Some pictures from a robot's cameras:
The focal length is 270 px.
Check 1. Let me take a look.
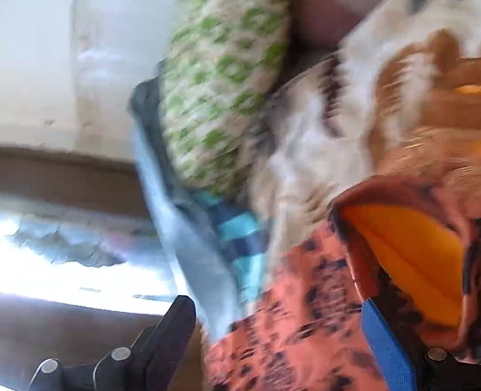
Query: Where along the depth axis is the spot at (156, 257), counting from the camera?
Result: 1.012 metres.
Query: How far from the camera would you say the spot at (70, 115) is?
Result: 0.959 metres.
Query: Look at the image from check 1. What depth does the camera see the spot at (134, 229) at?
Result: 1.023 metres.
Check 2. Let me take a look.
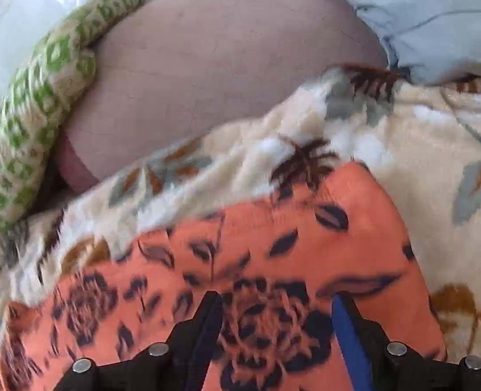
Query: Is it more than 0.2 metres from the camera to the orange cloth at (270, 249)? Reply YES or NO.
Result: NO.
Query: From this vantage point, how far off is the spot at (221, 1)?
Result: 0.272 metres.
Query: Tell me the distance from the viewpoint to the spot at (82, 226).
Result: 0.325 metres.
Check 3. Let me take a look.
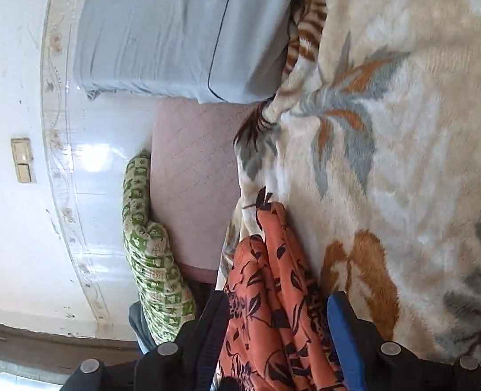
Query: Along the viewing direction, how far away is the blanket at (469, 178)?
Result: 0.102 metres.
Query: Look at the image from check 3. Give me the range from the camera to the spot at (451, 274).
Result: 0.105 metres.
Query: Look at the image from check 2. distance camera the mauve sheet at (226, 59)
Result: 0.294 metres.
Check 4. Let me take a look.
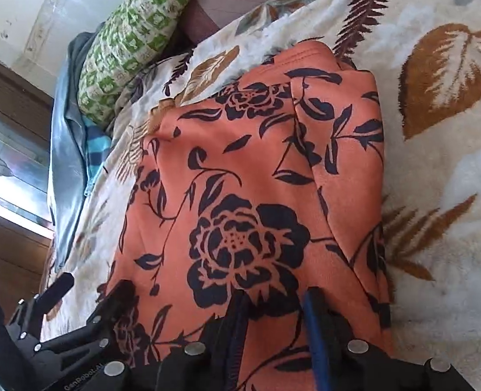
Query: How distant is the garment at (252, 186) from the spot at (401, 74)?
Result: 0.167 metres.
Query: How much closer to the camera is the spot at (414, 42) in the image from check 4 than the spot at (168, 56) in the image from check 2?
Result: 0.101 metres.
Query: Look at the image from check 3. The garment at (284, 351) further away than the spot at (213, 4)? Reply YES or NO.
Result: NO.
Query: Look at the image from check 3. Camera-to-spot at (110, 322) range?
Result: 1.313 metres.
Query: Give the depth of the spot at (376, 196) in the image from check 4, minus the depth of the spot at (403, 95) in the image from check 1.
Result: -0.088 metres.
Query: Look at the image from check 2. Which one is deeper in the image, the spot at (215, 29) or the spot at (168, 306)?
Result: The spot at (215, 29).
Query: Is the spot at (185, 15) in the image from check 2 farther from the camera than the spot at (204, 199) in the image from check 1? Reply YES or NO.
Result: NO.
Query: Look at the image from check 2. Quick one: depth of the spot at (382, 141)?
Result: 0.204 metres.
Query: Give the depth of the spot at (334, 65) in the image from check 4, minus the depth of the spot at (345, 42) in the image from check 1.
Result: -0.097 metres.
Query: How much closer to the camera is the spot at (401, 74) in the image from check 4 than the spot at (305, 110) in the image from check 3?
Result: 0.054 metres.
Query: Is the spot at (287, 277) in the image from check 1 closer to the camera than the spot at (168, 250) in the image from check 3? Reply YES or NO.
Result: YES.
